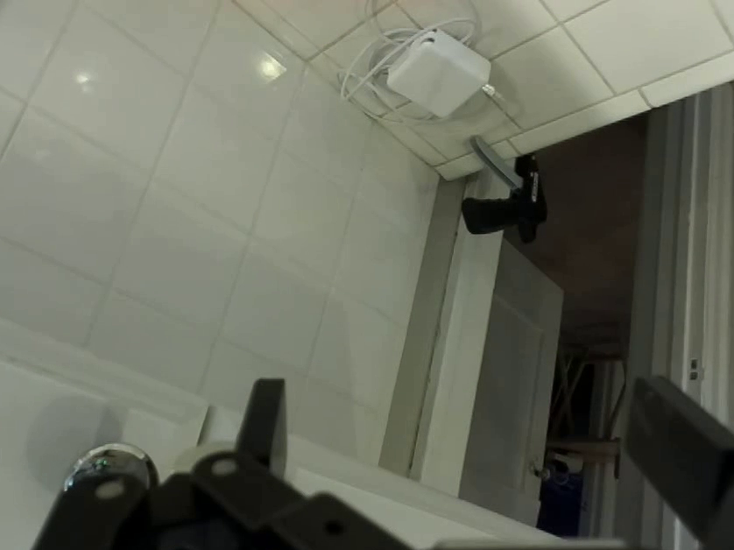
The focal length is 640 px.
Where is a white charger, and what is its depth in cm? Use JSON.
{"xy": [439, 73], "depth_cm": 63.9}
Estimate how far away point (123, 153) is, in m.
0.56
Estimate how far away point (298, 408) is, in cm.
66.0
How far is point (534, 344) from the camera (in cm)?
278.0
